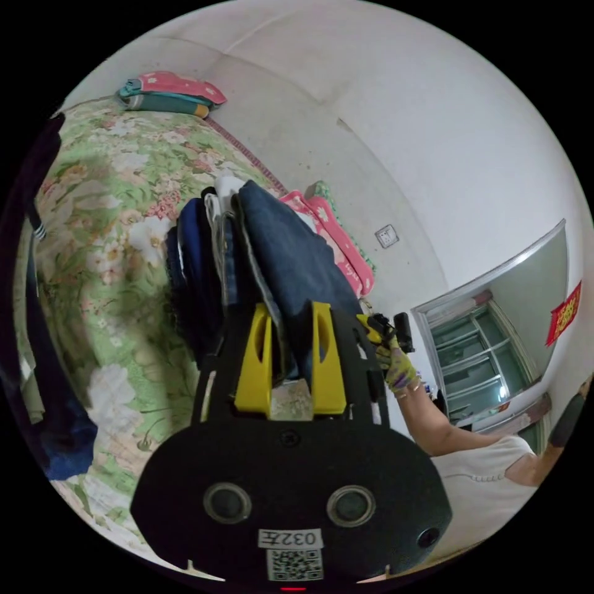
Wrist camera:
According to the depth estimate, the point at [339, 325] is 3.9 in from the camera.
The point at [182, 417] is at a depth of 7.6 in.
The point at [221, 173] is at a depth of 19.9 in.
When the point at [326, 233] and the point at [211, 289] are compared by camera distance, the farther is the point at [326, 233].
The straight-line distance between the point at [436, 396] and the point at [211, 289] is 66.7 in.
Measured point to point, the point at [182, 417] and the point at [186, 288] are 7.7 in apart.
